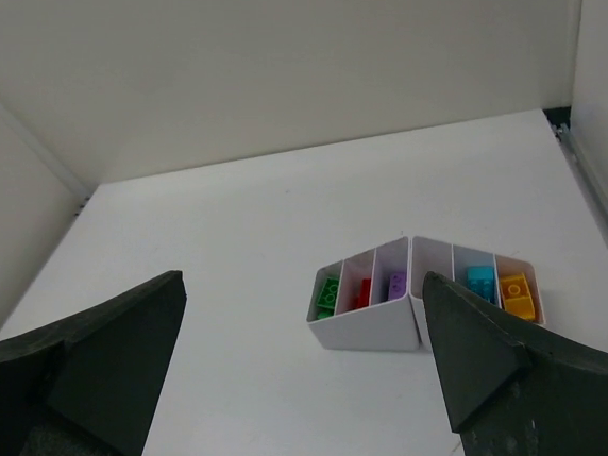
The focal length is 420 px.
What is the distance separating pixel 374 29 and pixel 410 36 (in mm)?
67

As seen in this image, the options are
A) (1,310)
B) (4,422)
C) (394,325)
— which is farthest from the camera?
(1,310)

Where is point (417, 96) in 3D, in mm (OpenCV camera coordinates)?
(230, -268, 838)

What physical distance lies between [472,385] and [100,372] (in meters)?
0.088

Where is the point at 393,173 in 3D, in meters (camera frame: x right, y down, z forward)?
(0.174, -0.105, 0.803)

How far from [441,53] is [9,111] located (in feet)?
3.227

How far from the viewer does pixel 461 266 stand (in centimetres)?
52.7

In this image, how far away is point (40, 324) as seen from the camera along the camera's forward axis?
32.46 inches

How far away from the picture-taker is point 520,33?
0.716 m

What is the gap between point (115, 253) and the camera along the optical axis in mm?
905

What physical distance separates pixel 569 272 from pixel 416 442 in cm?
31.3

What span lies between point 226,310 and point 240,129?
44.3 centimetres

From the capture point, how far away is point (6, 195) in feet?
3.207

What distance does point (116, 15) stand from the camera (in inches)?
30.90

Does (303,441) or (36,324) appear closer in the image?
(303,441)

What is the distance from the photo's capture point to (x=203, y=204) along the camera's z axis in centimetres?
92.6

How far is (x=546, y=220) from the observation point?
24.66 inches

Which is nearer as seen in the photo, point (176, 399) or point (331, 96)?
point (176, 399)

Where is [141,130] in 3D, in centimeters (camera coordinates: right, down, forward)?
(-38.3, -23.1, 99.6)

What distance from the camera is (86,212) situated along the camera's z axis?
3.467ft

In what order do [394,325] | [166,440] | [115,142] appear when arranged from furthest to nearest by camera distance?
[115,142] > [166,440] > [394,325]

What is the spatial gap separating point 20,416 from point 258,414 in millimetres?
544
